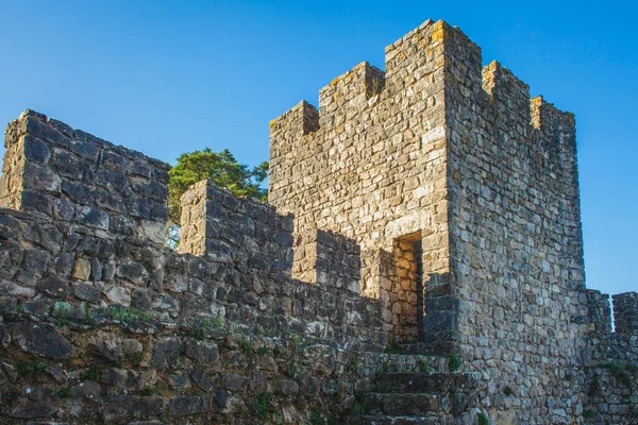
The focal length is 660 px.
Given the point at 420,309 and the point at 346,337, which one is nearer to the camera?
the point at 346,337

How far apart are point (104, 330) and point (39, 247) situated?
980mm

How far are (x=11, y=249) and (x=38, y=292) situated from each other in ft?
1.26

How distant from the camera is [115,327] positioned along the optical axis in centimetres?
461

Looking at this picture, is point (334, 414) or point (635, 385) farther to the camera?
point (635, 385)

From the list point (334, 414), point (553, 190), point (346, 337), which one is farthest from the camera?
point (553, 190)

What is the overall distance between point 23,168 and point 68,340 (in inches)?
62.2

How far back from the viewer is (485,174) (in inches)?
399

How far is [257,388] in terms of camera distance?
5.54m

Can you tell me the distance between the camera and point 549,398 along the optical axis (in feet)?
34.4

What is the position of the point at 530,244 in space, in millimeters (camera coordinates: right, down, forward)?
(3454, 531, 10805)

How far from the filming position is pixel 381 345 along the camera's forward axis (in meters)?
8.82

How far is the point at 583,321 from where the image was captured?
38.3ft

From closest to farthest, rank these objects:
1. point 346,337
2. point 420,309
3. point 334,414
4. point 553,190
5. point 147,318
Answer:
point 147,318, point 334,414, point 346,337, point 420,309, point 553,190

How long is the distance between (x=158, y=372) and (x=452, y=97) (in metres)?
6.54

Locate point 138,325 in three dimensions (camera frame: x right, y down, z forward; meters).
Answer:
(-1.29, 0.81, 4.73)

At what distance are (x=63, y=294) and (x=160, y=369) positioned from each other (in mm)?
1012

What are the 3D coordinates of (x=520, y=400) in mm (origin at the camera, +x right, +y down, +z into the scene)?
(2987, 2783, 9789)

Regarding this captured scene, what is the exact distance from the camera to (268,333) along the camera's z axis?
7.13 meters

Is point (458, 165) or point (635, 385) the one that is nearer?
point (458, 165)

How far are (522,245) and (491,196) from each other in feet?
3.62

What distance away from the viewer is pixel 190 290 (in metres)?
6.38

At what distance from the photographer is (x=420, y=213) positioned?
948cm
